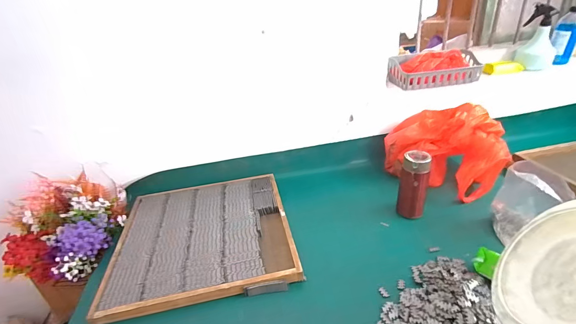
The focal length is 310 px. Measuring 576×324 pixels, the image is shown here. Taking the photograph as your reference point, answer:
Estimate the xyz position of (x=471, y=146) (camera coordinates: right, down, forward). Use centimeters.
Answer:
(47.1, -4.1, 79.3)

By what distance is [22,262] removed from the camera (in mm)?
734

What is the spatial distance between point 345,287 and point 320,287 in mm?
49

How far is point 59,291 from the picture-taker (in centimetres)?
82.1

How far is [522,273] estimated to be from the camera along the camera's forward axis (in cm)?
49.1

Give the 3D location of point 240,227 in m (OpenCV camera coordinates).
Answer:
(-0.114, 0.155, 0.734)

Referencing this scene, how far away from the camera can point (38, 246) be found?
0.759 metres

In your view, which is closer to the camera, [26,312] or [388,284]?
[388,284]

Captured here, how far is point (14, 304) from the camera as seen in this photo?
0.902 m

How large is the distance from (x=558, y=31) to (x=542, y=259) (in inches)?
34.38

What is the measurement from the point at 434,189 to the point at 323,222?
0.353 metres

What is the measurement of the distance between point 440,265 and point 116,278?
0.652 meters

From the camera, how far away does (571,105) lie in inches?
42.62

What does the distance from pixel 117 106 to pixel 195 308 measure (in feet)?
2.134

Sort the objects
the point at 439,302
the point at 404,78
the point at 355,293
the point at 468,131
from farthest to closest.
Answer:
the point at 404,78 → the point at 468,131 → the point at 355,293 → the point at 439,302

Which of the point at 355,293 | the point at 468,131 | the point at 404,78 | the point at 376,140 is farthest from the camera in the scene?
the point at 376,140

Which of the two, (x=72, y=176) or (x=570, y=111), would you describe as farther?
(x=570, y=111)

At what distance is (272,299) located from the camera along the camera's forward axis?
1.891ft

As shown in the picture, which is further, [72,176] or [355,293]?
[72,176]

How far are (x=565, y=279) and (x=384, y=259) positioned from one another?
0.953 ft

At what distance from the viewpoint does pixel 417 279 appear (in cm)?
59.6

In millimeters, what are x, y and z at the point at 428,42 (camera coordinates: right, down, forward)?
(814, -695, 1795)

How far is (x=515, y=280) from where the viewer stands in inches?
19.31
